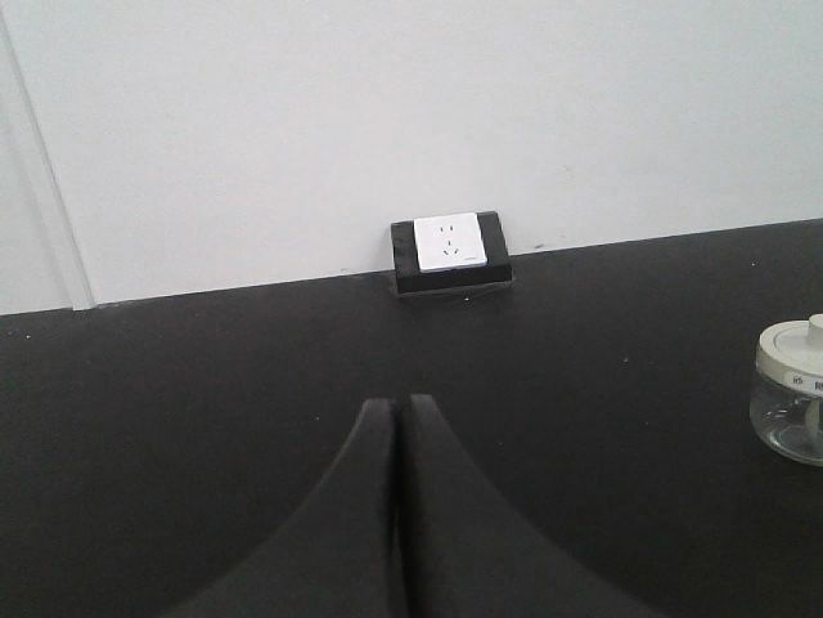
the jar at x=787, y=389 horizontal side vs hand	Right
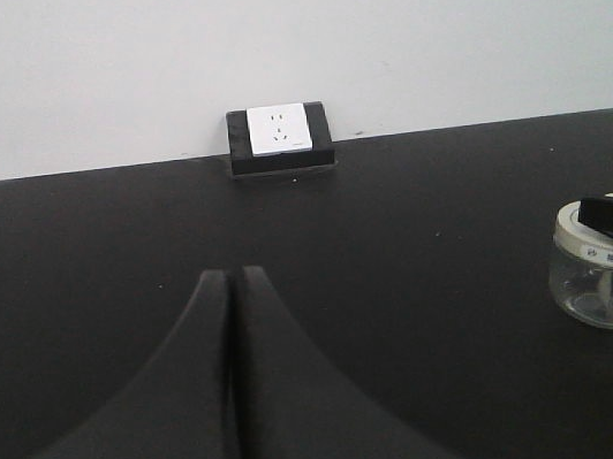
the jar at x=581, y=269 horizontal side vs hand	Right
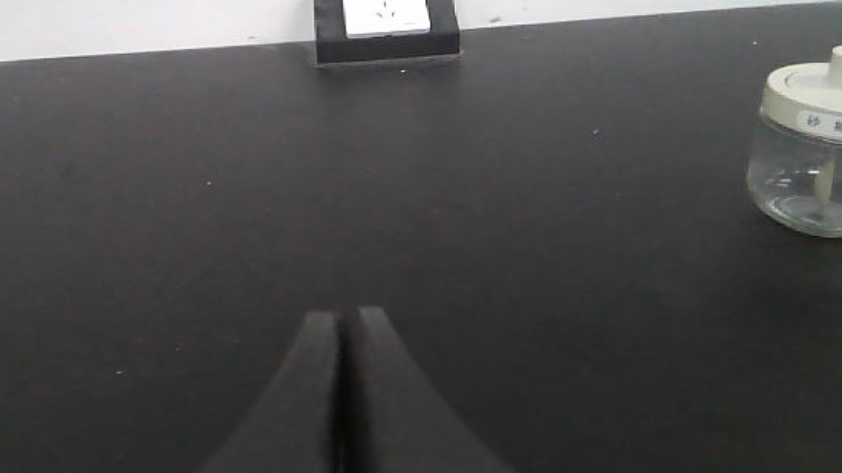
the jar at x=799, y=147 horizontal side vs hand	Right
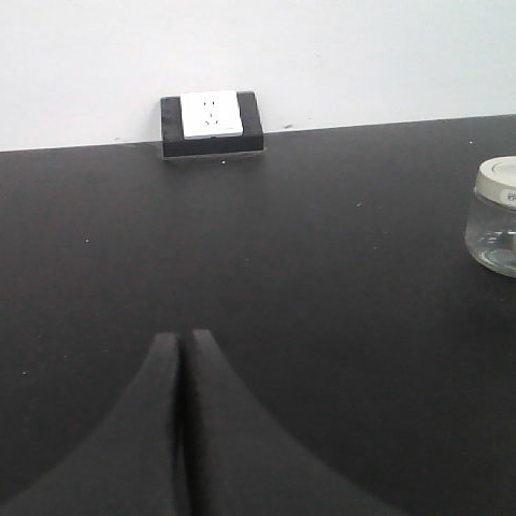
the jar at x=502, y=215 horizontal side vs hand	Right
